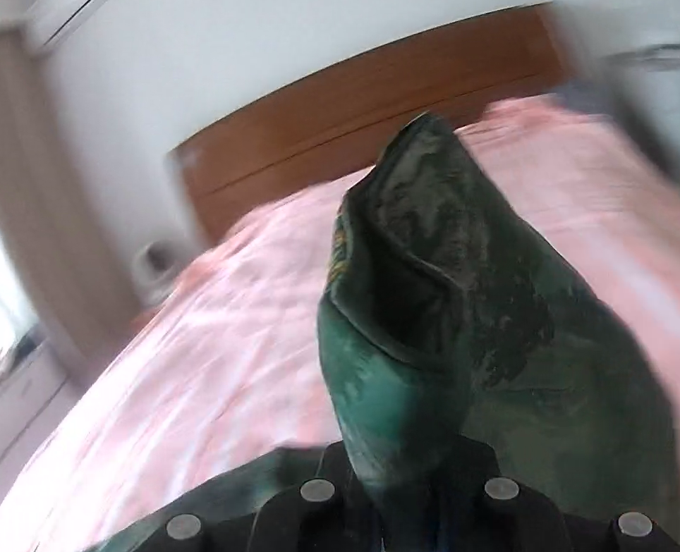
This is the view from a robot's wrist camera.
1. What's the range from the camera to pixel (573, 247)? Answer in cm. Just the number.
75.3
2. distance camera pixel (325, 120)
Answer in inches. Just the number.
71.0
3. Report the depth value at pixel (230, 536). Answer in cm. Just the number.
6.9
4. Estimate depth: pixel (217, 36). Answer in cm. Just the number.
191.4
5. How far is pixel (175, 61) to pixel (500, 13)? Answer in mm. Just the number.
1638
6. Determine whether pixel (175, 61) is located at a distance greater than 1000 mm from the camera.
Yes
